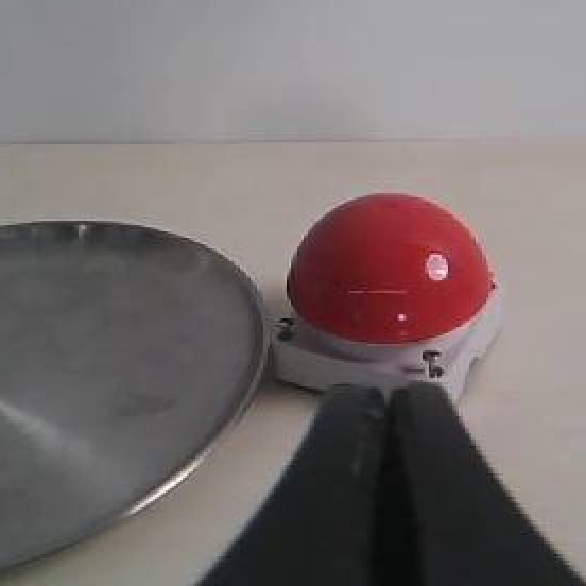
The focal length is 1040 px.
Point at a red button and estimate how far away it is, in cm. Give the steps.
Pixel: (387, 270)
Endpoints: (291, 268), (489, 268)
Size in pixels = 489 - 291 = 198 px
Real size ≈ 8.9 cm
Depth = focal length × real size / size in pixels = 1040 × 8.9 / 198 = 46.7 cm
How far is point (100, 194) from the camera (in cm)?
67.6
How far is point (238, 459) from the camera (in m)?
0.435
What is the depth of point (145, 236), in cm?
57.8
